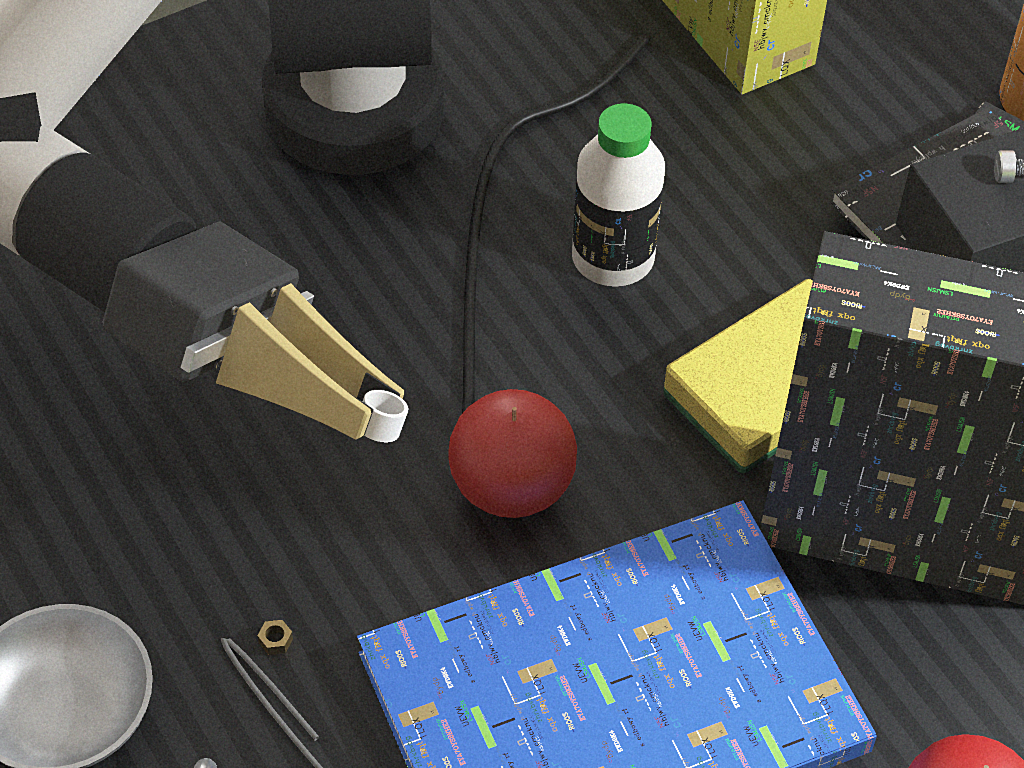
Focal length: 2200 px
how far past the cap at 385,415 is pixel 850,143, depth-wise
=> around 0.30 m
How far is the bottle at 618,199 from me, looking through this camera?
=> around 1.27 m
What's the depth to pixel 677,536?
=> around 1.21 m
